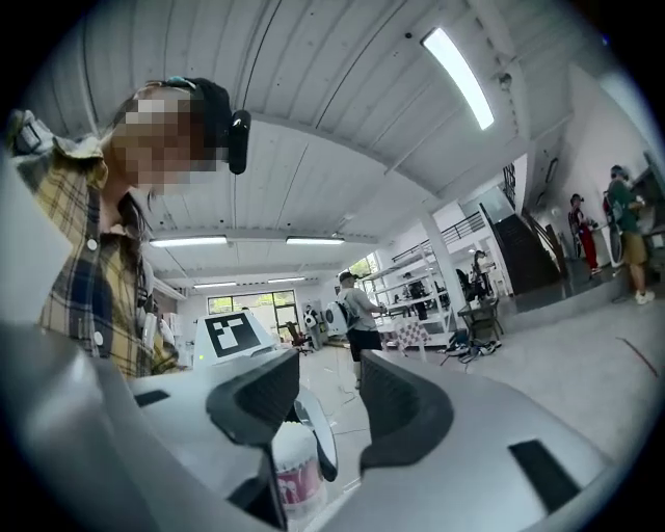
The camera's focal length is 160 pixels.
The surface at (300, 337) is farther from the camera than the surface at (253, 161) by 3.5 m.
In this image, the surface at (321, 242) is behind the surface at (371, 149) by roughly 1.3 m.
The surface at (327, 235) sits 3.5 m from the camera.
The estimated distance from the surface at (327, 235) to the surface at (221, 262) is 2.7 m.
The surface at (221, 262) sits 3.5 m from the camera.
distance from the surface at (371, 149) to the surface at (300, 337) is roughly 5.2 m
